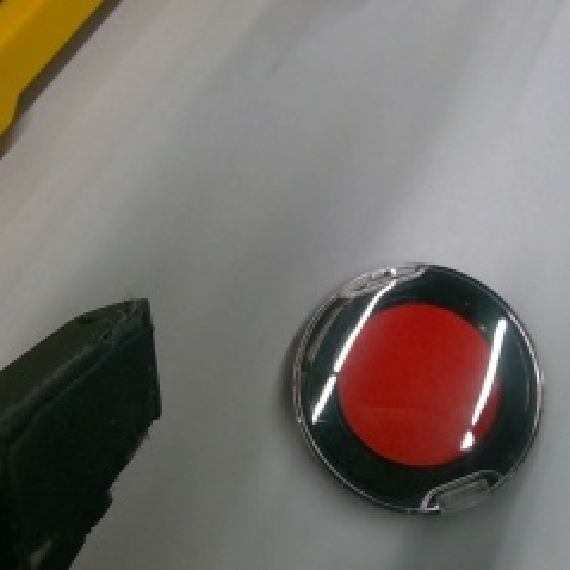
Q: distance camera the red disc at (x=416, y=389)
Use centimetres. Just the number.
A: 13.2
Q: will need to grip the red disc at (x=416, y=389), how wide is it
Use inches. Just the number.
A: 1.6
